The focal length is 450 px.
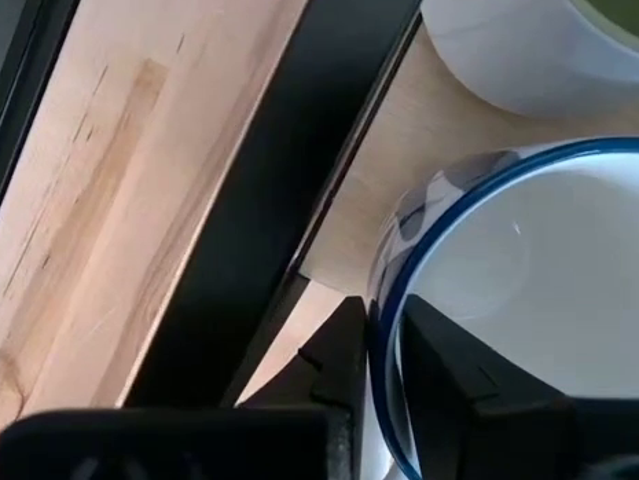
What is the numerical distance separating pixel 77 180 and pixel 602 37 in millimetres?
231

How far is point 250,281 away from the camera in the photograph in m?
0.24

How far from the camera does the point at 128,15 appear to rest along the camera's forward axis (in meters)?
0.22

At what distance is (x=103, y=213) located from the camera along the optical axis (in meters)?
0.23

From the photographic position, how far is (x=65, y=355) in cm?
24.9

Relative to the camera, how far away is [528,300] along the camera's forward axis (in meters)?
0.16

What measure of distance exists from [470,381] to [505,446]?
14 mm

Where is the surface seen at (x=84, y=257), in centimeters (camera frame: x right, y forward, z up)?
(-12.3, 23.9, -0.9)

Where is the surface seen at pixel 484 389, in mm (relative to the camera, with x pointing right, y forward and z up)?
(23, 62, -21)

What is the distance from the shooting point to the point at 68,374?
0.824ft

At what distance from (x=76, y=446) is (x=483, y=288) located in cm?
15.2

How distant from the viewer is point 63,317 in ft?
0.80

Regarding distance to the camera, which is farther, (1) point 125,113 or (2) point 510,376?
(1) point 125,113

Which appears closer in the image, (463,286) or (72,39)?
(463,286)

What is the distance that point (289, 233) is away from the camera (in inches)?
9.10

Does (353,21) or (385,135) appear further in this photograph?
(353,21)

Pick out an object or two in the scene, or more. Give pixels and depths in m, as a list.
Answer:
- blue-and-white floral mug (581, 321): 0.149 m

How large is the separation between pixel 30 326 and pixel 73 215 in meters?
0.07
